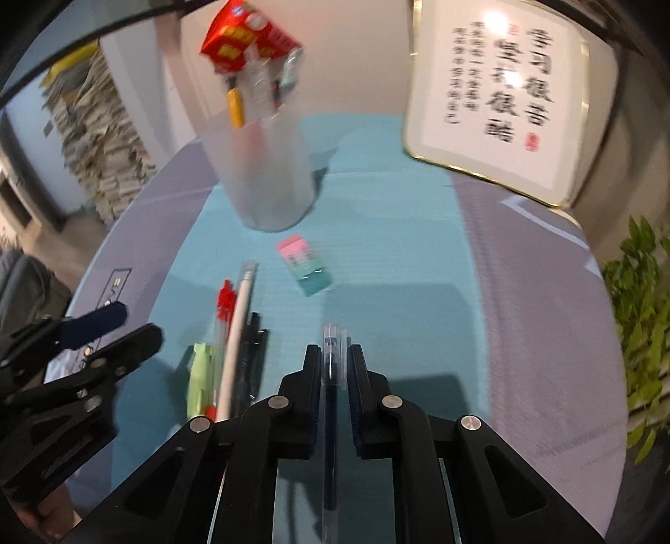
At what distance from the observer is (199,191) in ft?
0.86

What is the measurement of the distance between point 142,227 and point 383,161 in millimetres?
290

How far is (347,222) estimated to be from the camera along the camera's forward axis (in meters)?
0.20

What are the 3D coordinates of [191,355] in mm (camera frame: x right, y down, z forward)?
(-97, 48, 153)

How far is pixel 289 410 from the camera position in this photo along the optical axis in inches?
2.99

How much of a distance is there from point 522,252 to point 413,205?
102mm

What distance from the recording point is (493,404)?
0.11 m

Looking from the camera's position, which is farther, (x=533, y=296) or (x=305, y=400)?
(x=533, y=296)

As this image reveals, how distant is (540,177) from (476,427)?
25.2cm

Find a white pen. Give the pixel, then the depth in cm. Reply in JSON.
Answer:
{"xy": [235, 342], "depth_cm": 14.5}

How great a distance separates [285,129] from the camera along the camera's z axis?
146mm

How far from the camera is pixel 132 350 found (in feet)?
0.32

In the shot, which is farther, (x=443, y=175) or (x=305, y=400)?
(x=443, y=175)

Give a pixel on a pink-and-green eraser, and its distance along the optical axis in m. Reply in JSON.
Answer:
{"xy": [311, 268], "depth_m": 0.168}

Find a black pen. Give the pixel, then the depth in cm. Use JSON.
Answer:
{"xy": [251, 356], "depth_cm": 14.3}

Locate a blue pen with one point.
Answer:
(330, 410)

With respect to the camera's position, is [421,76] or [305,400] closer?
[305,400]

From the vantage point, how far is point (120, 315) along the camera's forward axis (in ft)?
0.42

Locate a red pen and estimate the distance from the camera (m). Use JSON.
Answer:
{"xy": [223, 305], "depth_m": 0.165}

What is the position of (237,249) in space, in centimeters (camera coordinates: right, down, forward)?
(-7.9, -3.0, 20.1)

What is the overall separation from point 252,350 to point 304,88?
0.58 metres

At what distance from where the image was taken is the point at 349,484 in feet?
0.34
